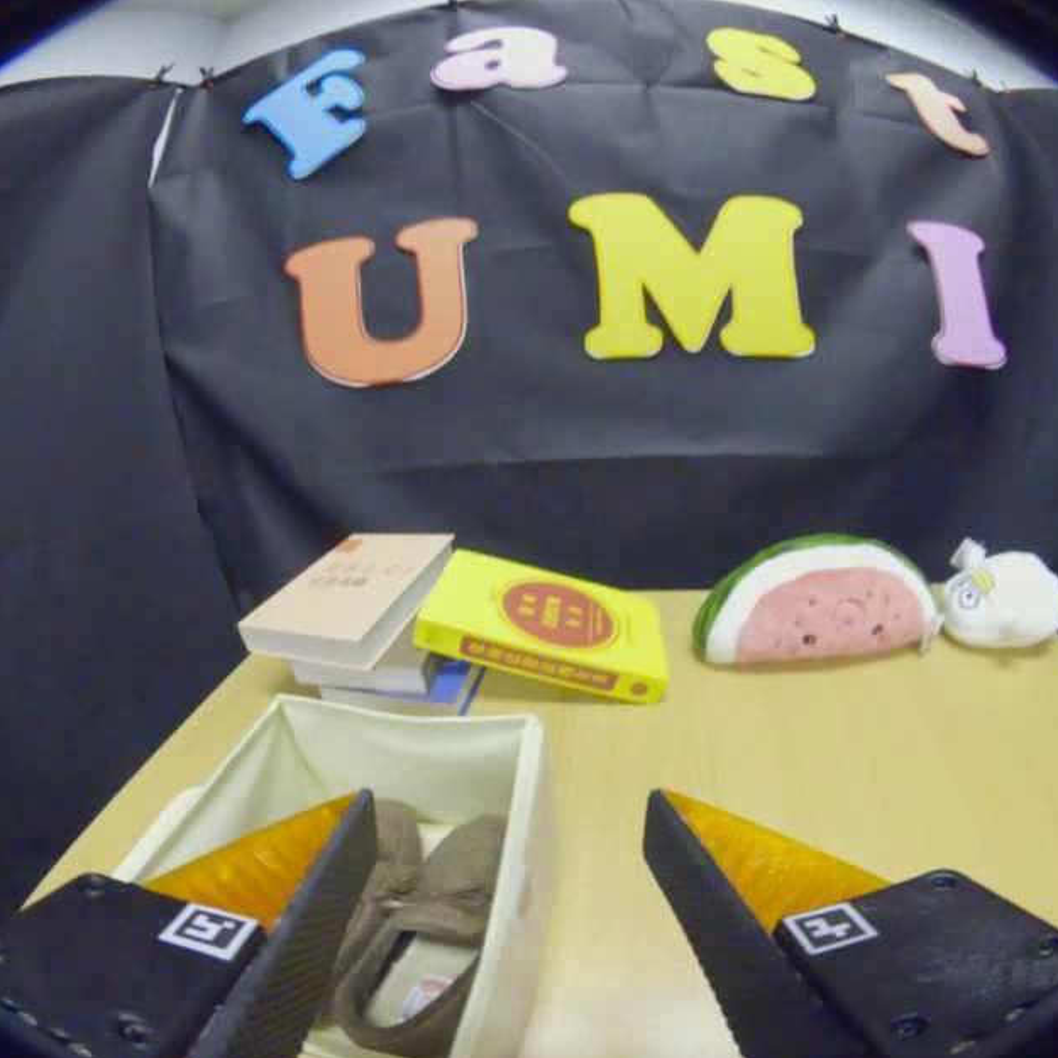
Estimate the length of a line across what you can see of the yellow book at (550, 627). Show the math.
True size: about 26.7 cm
Edges: (429, 596), (665, 658)
Size in pixels = sqrt((665 - 429)^2 + (658 - 596)^2) = 244 px
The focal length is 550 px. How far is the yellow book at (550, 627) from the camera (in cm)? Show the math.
Depth = focal length * true size / size in pixels = 550 * 26.7 / 244 = 60.2 cm
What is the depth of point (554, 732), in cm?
52.9
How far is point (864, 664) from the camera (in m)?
0.560
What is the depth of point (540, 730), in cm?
30.1
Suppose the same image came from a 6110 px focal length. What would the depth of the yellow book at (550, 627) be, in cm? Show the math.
Depth = focal length * true size / size in pixels = 6110 * 26.7 / 244 = 668.6 cm
